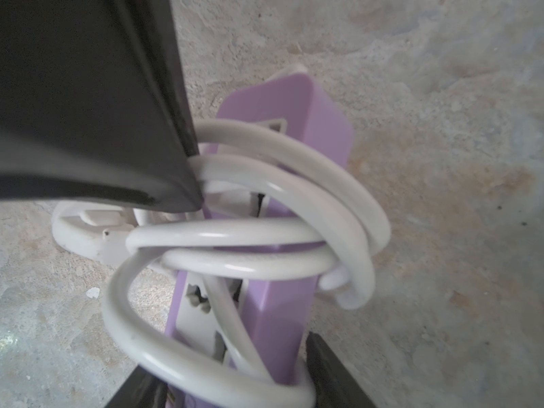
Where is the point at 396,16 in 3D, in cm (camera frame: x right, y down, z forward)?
(6.6, -9.5, 14.0)

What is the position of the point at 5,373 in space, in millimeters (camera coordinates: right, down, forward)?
(-168, 100, 117)

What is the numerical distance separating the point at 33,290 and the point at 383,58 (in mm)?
245

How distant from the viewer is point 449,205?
0.13 m

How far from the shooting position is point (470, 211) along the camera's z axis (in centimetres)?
12.6

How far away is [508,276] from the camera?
0.12m

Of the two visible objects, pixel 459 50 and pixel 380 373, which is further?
pixel 459 50

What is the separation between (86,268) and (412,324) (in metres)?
0.18

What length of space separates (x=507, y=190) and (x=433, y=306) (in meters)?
0.06

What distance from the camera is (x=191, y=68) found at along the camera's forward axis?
0.14 metres

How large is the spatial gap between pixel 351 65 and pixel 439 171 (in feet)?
0.23

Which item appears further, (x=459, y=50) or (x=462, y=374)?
(x=459, y=50)

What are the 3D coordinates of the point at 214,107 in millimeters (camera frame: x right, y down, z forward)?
(-36, -54, 137)

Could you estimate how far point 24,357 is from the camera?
0.12 meters

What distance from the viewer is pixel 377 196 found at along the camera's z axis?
12.8cm

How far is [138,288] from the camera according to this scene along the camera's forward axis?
123mm

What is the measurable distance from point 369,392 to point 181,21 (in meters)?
0.22

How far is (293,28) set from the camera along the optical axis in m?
0.14

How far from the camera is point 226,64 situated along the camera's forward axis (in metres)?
0.14

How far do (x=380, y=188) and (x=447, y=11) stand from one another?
0.10m
